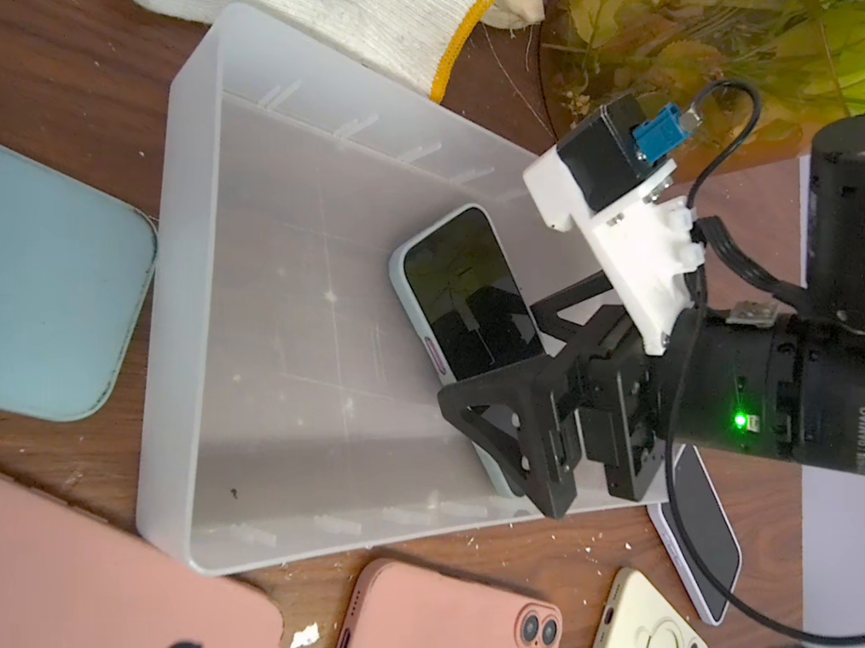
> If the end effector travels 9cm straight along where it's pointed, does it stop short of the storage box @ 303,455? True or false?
true
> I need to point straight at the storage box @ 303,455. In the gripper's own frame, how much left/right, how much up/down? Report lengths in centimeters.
7.8cm left, 8.0cm down
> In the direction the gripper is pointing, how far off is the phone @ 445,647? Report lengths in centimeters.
approximately 13.0cm
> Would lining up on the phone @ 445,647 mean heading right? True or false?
false
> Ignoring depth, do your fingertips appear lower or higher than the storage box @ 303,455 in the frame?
lower
